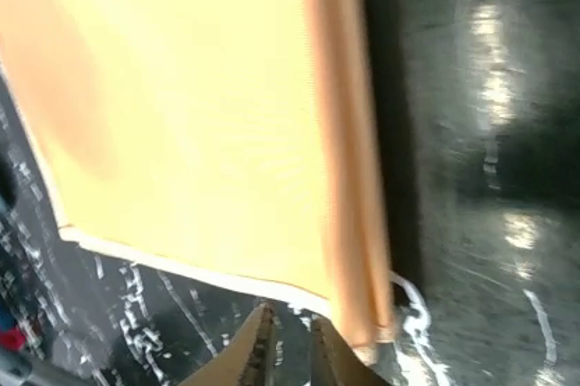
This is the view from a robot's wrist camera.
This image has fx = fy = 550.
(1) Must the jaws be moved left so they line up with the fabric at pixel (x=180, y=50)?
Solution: Yes.
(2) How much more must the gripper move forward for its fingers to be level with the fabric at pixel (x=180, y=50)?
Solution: 10.6 cm.
